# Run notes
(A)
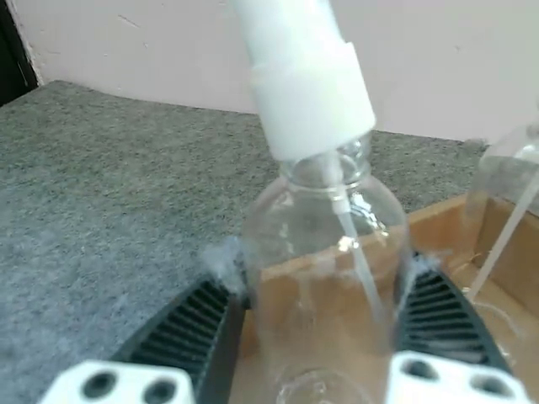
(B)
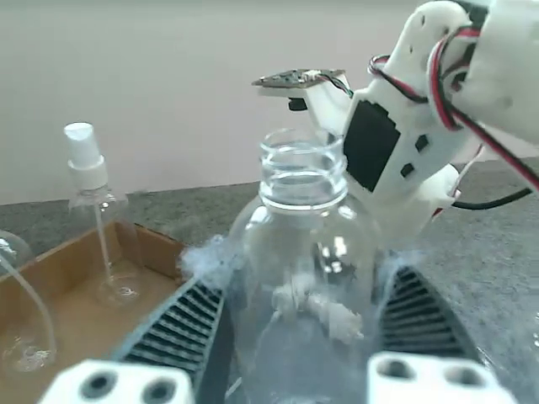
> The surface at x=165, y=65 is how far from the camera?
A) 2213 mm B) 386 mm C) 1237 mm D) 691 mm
B
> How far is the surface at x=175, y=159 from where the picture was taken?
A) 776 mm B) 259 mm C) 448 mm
C
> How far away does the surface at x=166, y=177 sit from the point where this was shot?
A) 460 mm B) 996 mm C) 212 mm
A
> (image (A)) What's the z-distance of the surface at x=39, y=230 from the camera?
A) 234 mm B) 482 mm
A
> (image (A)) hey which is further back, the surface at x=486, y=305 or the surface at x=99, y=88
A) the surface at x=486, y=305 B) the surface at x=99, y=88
B
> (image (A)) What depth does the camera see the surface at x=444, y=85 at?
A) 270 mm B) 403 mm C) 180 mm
A
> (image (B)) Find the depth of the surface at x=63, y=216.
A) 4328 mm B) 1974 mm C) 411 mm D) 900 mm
C
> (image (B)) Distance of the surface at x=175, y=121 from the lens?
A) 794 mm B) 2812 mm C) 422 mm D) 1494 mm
C
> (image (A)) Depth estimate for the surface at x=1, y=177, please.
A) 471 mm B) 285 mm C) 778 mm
B
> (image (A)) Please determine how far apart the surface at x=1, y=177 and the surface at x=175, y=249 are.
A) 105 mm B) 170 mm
B
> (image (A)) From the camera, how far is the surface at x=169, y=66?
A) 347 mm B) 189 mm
A
